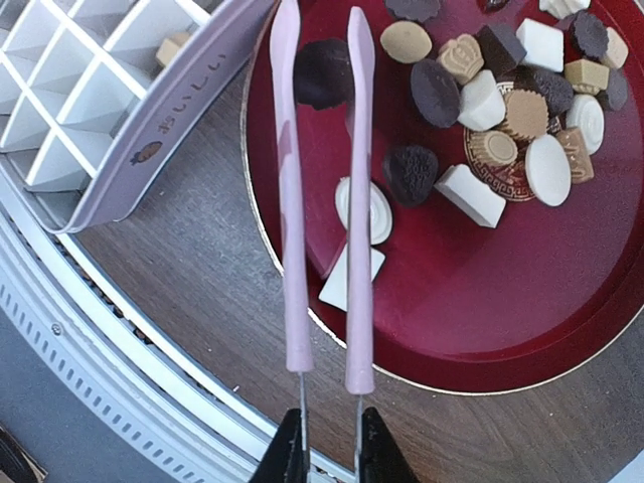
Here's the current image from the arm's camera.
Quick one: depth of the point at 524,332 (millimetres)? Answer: 196mm
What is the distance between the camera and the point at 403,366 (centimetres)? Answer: 18.4cm
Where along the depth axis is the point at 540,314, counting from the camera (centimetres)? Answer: 19.3cm
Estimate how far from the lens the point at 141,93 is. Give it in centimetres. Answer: 12.8cm
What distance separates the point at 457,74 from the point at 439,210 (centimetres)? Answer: 7.5cm
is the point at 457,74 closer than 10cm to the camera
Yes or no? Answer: No
